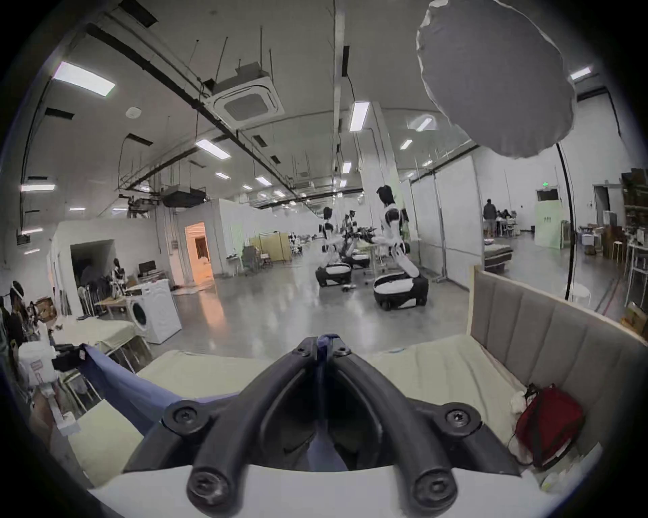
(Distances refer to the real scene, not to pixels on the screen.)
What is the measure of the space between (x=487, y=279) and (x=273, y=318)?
2.647 meters

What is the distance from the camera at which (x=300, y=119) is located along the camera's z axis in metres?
5.360

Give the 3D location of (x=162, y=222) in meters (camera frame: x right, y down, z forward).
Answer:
(-6.309, -1.442, 5.643)

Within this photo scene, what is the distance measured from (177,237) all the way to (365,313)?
25.533 feet

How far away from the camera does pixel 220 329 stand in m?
2.447

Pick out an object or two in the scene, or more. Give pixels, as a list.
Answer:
- padded headboard (546,329)

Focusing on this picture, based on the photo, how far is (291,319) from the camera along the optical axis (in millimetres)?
2564

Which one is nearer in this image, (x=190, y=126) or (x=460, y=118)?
(x=460, y=118)

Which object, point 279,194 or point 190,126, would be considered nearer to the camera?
point 190,126

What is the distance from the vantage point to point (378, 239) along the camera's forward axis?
6.871 feet

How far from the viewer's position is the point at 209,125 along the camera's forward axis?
390.4cm

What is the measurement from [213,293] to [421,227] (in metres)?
5.270

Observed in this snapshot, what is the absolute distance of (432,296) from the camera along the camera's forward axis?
2375 mm

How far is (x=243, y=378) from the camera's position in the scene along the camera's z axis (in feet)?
2.551

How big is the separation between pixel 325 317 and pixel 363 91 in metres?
6.047

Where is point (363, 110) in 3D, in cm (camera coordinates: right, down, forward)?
(77.1, -291.6, 295.2)

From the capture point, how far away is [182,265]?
647.2 cm

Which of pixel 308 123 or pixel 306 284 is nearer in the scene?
pixel 306 284
